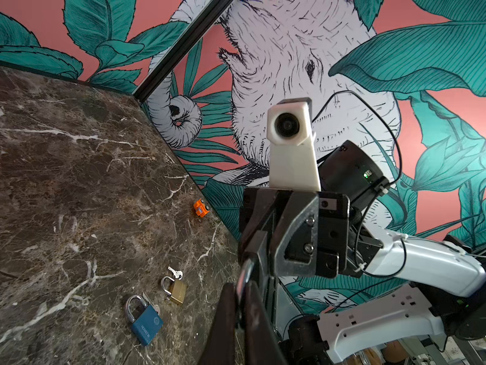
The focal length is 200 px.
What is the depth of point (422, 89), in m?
0.548
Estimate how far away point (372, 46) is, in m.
0.558
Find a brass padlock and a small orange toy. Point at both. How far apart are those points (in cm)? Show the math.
Brass padlock: pixel (177, 292), depth ~ 36.9 cm
Small orange toy: pixel (201, 209), depth ~ 56.1 cm
Offset across the image ~ 11.0 cm
Depth offset = 56.1 - 36.9 = 19.2 cm
Distance = sqrt(offset across the image**2 + depth offset**2) = sqrt(11.0**2 + 19.2**2) = 22.1 cm
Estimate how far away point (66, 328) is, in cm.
23.5
